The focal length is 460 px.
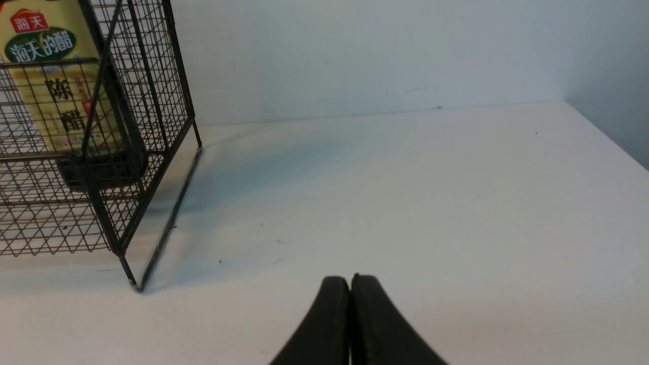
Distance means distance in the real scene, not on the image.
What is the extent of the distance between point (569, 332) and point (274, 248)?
209 mm

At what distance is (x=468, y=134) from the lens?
1.659 ft

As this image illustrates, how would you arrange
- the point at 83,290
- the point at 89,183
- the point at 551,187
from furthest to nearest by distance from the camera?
1. the point at 551,187
2. the point at 83,290
3. the point at 89,183

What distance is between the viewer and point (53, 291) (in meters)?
0.329

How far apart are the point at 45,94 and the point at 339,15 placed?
302 mm

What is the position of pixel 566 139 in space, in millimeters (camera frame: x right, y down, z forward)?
(255, -50, 487)

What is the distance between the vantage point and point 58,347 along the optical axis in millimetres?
286

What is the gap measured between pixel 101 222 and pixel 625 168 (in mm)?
452

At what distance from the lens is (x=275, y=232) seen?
378 millimetres

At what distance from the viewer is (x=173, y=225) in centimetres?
39.4

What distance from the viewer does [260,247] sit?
36.3 centimetres

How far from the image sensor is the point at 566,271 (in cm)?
32.7

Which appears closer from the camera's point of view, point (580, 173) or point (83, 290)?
point (83, 290)

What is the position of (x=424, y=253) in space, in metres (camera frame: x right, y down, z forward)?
(0.076, 0.050, 0.349)

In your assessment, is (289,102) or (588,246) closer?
(588,246)

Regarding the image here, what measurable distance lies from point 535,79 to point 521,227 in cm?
25.9

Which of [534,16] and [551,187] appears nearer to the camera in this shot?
[551,187]

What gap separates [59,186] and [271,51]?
0.834ft

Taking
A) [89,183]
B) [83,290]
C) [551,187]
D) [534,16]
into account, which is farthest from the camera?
[534,16]

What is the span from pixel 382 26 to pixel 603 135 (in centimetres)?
26.3

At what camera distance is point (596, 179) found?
16.61 inches

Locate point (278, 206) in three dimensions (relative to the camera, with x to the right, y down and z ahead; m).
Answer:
(-0.041, 0.017, 0.410)

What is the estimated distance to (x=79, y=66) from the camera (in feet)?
0.979
